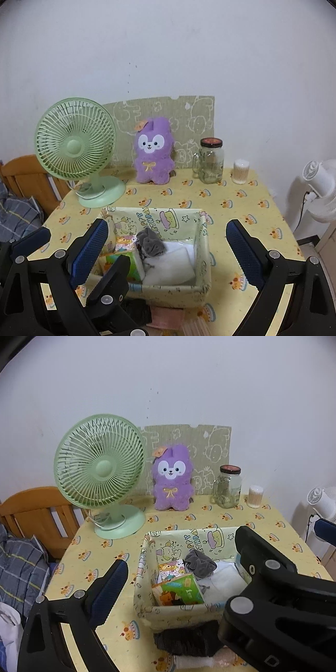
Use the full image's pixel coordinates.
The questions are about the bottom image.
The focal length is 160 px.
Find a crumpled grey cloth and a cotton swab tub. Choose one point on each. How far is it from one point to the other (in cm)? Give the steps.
Crumpled grey cloth: pixel (200, 565), depth ~ 26.9 cm
Cotton swab tub: pixel (255, 496), depth ~ 53.8 cm
Gap across the image ~ 27.2 cm
Depth gap = 53.8 - 26.9 = 26.9 cm
Total distance = sqrt(gap across the image**2 + depth gap**2) = sqrt(27.2**2 + 26.9**2) = 38.3 cm
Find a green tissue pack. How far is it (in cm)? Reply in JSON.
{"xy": [182, 590], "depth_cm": 22.6}
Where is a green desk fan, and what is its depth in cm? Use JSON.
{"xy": [100, 470], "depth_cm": 27.1}
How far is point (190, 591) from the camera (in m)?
0.226
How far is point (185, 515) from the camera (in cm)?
51.6
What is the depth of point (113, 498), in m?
0.348
